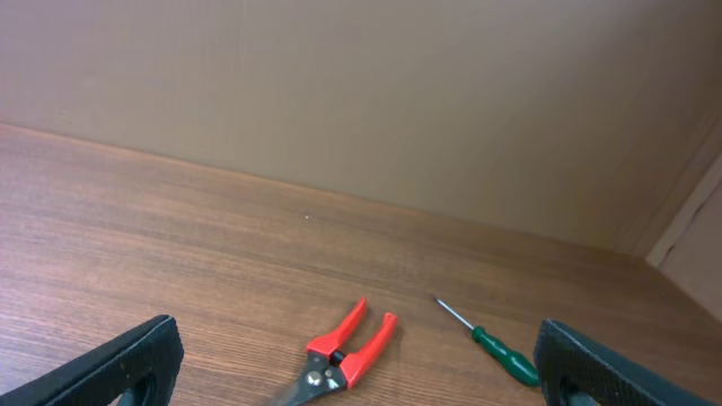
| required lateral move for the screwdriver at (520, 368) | Right. |
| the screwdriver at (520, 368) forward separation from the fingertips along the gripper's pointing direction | 174 mm. |
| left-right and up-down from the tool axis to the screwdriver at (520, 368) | Right by 151 mm and down by 211 mm. |
